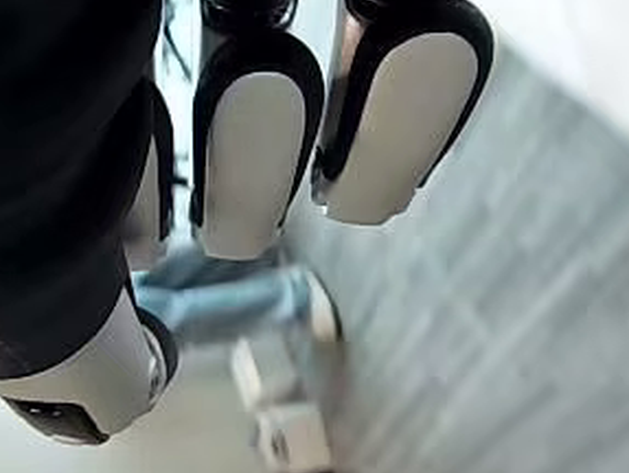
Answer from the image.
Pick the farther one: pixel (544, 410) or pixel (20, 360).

Pixel (544, 410) sits farther back.

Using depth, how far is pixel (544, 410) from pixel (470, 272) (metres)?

Straight line: 0.26 meters.

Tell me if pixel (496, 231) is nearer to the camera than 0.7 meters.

No

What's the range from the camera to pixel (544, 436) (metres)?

That's 1.22 meters.

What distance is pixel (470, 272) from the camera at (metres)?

1.30 meters, roughly.

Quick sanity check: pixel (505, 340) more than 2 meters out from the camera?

No

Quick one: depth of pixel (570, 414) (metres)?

About 1.16 meters.

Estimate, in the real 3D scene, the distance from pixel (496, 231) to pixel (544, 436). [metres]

~0.35 meters

